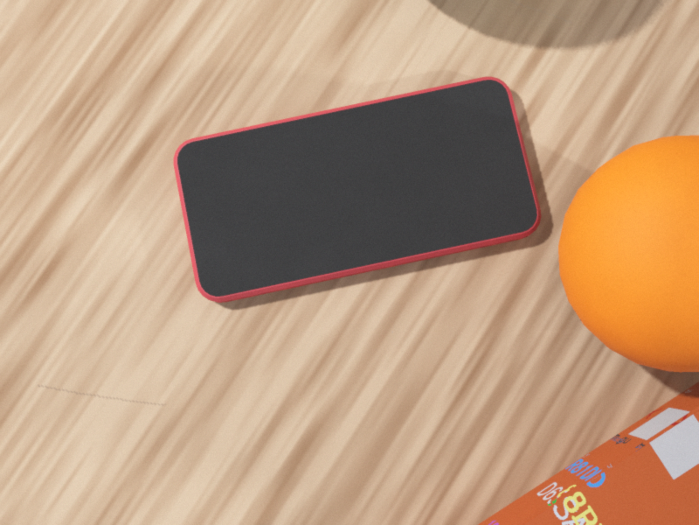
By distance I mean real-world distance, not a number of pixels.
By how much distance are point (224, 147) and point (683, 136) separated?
0.172 meters

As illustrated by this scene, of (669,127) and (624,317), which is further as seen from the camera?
(669,127)

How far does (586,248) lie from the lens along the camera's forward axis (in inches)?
9.26

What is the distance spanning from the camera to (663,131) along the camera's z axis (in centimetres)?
29.5

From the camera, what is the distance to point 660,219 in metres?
0.218

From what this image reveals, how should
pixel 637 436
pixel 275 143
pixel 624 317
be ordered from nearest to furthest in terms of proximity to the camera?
pixel 624 317 → pixel 637 436 → pixel 275 143

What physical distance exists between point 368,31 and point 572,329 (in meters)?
0.152

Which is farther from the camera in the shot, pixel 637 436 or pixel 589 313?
pixel 637 436

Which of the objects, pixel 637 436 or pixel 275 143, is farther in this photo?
pixel 275 143

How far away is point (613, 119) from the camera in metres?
0.296

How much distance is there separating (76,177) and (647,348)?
231 mm

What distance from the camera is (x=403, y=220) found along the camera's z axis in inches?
11.19

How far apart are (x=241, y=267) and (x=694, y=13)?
22.0cm

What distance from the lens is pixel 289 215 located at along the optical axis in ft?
0.936

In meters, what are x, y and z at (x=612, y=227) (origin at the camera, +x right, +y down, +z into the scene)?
(0.085, -0.011, 0.227)

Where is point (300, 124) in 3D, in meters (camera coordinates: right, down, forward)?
(-0.020, -0.056, 0.290)

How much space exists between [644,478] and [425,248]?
116mm

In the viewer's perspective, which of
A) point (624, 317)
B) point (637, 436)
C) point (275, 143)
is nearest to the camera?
point (624, 317)

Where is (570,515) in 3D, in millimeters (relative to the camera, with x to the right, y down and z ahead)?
(79, 90, 252)

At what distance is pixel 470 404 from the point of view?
28.3cm

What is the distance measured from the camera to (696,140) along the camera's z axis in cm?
23.3

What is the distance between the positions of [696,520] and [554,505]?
0.051m

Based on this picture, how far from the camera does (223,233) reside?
28.5 cm
